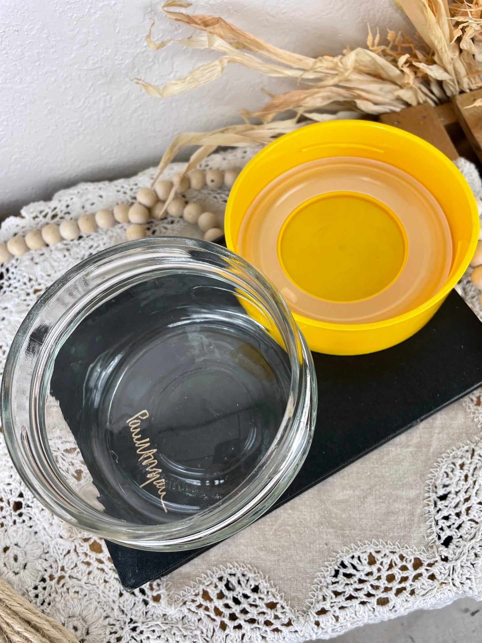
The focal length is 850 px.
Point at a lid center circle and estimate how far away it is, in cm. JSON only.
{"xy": [342, 246], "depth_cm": 39.9}
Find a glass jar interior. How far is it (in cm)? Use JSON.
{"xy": [167, 398], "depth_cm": 38.3}
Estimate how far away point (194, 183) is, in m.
0.433
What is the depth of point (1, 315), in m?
0.427
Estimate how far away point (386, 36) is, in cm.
42.1
